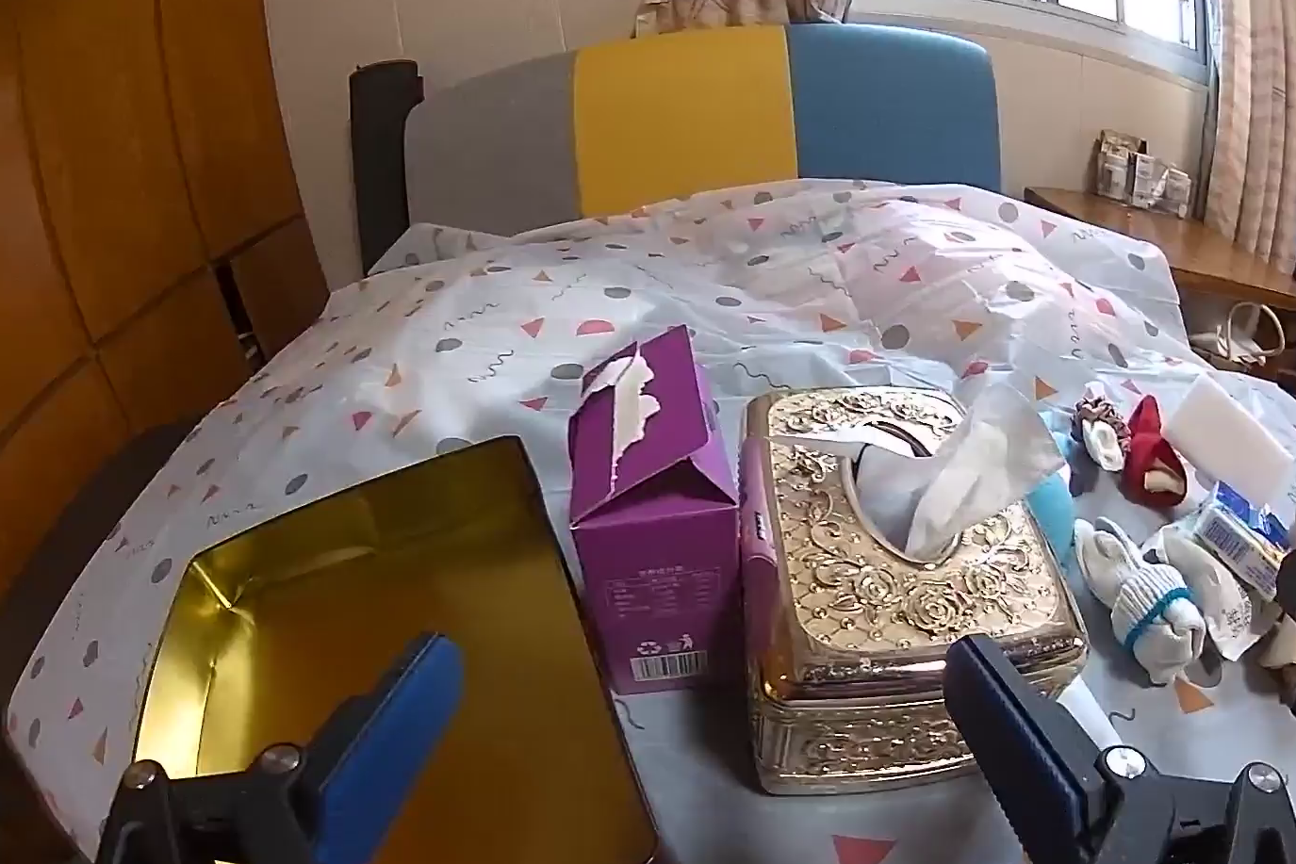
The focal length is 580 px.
**Is the purple tissue carton at <652, 523> under 3 cm across? Write 1 for yes and 0 for no.**
0

**To bring the ornate gold tissue box at <903, 589> to the purple tissue carton at <652, 523>, is the motion to the right or to the left in the image?**
Left

**Keeping the purple tissue carton at <652, 523> where it is, which way must the empty gold tin at <344, 607> be moved to reach it, right or left?**
Right

**When the empty gold tin at <344, 607> is moved over to the ornate gold tissue box at <903, 589>, does it end up farther from the camera or closer to it?**
Closer

**Is the purple tissue carton at <652, 523> positioned nearer to the camera than the empty gold tin at <344, 607>, or farther away from it? Answer with closer or farther.**
Closer

